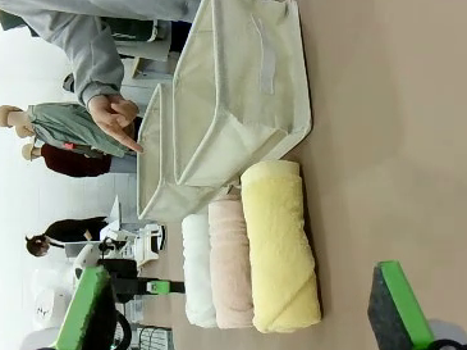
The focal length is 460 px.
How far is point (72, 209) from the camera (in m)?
4.870
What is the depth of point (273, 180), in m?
0.576
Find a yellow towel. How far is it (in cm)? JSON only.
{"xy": [284, 283], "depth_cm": 53.1}
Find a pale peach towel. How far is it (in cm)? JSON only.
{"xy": [228, 226], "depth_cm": 72.0}
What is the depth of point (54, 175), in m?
4.971
